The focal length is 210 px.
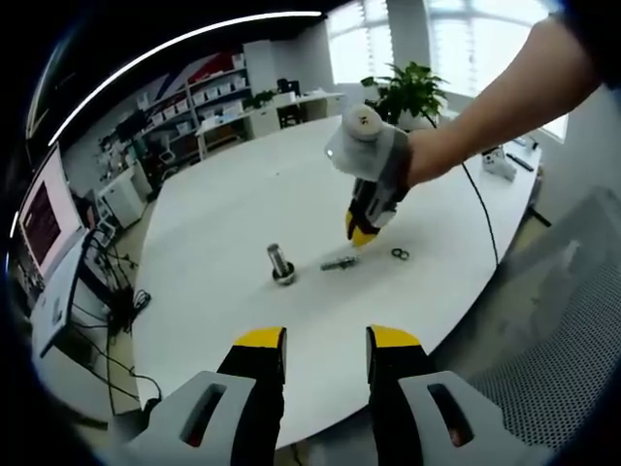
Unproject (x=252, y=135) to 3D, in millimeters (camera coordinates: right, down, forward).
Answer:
(-1007, -1450, 2565)

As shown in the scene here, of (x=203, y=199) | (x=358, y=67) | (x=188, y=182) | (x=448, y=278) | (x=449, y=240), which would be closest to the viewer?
(x=448, y=278)

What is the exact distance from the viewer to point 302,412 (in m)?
0.171

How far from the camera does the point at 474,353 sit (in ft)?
0.603

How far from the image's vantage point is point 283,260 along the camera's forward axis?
0.290 meters

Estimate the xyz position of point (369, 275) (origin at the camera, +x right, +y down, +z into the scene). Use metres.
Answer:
(0.070, 0.058, 0.302)

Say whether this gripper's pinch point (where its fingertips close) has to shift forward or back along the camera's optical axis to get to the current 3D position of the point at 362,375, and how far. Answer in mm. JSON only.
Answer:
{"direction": "forward", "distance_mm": 74}

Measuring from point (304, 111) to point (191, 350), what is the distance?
3.820 metres

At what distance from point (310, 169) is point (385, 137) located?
1.437 ft

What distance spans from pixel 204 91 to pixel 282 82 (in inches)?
78.11

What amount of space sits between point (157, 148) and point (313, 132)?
14.410 feet

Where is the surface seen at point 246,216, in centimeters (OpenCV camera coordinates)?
(-18.0, -4.9, 46.1)

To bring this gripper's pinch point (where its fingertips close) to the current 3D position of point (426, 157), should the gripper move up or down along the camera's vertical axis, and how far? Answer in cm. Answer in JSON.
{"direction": "up", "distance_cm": 13.8}

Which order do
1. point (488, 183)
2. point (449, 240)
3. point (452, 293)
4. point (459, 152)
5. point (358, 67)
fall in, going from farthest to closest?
point (358, 67)
point (488, 183)
point (449, 240)
point (452, 293)
point (459, 152)

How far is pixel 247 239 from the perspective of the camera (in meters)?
0.398

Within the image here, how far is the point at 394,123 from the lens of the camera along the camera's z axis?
756 mm

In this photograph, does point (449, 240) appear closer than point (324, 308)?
No

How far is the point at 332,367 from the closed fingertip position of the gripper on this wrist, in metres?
0.138

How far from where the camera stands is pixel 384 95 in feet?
2.620

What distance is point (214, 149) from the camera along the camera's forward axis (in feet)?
11.949

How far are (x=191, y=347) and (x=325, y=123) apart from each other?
3.807 feet

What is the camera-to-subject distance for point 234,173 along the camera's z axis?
2.224ft

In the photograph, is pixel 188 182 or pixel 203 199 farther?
pixel 188 182

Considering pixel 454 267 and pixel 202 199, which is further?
pixel 202 199

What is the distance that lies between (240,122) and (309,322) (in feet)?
14.981

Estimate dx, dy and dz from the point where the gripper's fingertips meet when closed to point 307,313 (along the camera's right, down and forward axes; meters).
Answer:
(-0.020, 0.055, 0.147)

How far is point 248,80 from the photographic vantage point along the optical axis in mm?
3457
